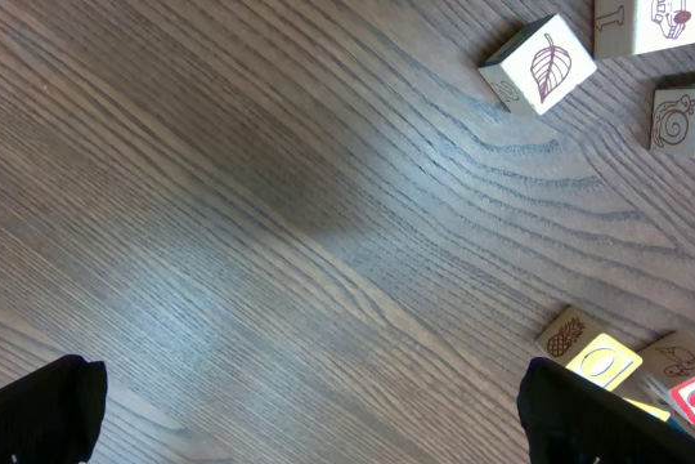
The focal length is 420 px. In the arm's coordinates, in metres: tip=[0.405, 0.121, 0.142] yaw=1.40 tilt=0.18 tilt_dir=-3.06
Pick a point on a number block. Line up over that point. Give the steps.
Number block: pixel (573, 340)
Spot straight below the gripper: (307, 222)
Gap right in the picture ≈ 0.146 m
Gap up in the picture ≈ -0.058 m
Picture right, in the arm's axes = (cos(yaw), sin(yaw)) = (cos(1.40), sin(1.40)) = (0.170, 0.985)
Picture up, in the arm's axes = (-sin(yaw), cos(yaw)) = (-0.985, 0.170)
Move = gap right * picture right + gap up * picture up = 0.146 * (0.170, 0.985) + (-0.058) * (-0.985, 0.170) = (0.082, 0.134) m
Target = tip + move = (0.405, 0.121) + (0.082, 0.134) = (0.487, 0.255) m
Distance to move = sqrt(0.082^2 + 0.134^2) = 0.157 m
Lined up before the move (within 0.02 m)? 0.157 >= 0.02, so no
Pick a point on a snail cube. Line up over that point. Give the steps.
Snail cube: pixel (676, 139)
Spot straight below the gripper: (307, 222)
Gap right in the picture ≈ 0.173 m
Gap up in the picture ≈ 0.048 m
Picture right, in the arm's axes = (cos(yaw), sin(yaw)) = (cos(1.40), sin(1.40)) = (0.170, 0.985)
Picture up, in the arm's axes = (-sin(yaw), cos(yaw)) = (-0.985, 0.170)
Move = gap right * picture right + gap up * picture up = 0.173 * (0.170, 0.985) + 0.048 * (-0.985, 0.170) = (-0.018, 0.179) m
Target = tip + move = (0.405, 0.121) + (-0.018, 0.179) = (0.387, 0.300) m
Distance to move = sqrt((-0.018)^2 + 0.179^2) = 0.180 m
Lined up before the move (within 0.02 m)? 0.180 >= 0.02, so no
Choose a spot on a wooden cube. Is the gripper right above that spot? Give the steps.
Wooden cube: pixel (533, 71)
Spot straight below the gripper: (307, 222)
Gap right in the picture ≈ 0.097 m
Gap up in the picture ≈ 0.078 m
Picture right, in the arm's axes = (cos(yaw), sin(yaw)) = (cos(1.40), sin(1.40)) = (0.170, 0.985)
Picture up, in the arm's axes = (-sin(yaw), cos(yaw)) = (-0.985, 0.170)
Move = gap right * picture right + gap up * picture up = 0.097 * (0.170, 0.985) + 0.078 * (-0.985, 0.170) = (-0.060, 0.109) m
Target = tip + move = (0.405, 0.121) + (-0.060, 0.109) = (0.345, 0.230) m
Distance to move = sqrt((-0.060)^2 + 0.109^2) = 0.124 m
Lined up (within 0.02 m)? 0.124 >= 0.02, so no
